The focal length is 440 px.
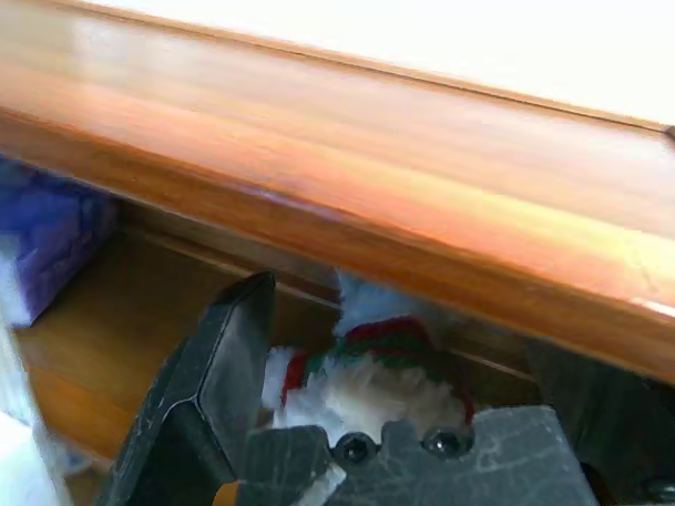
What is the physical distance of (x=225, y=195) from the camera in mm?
84

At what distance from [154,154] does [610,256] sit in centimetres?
9.2

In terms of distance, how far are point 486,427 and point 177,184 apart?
7.4cm

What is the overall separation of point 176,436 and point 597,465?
0.08 metres

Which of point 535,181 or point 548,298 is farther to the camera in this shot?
point 535,181

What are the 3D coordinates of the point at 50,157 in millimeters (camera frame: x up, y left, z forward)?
(22, 67, 99)

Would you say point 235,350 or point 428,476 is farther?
point 235,350

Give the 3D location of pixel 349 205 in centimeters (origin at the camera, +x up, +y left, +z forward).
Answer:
(0.9, -0.2, 8.3)

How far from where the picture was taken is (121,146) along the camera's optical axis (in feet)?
0.30

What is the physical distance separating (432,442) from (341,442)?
0.01 meters

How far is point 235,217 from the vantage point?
0.284 feet

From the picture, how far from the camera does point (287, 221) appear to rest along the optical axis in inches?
3.22

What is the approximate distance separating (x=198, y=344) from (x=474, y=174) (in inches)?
2.70

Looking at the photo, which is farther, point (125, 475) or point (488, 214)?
point (488, 214)

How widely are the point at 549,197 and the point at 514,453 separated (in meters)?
0.06

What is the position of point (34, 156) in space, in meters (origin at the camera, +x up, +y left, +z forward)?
(0.023, 0.072, 0.101)

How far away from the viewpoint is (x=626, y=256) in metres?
0.08

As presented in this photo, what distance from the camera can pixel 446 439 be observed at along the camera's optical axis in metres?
0.07

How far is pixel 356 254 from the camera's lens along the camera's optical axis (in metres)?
0.09

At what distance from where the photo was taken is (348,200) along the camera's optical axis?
0.274ft

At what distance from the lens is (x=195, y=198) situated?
0.294 ft
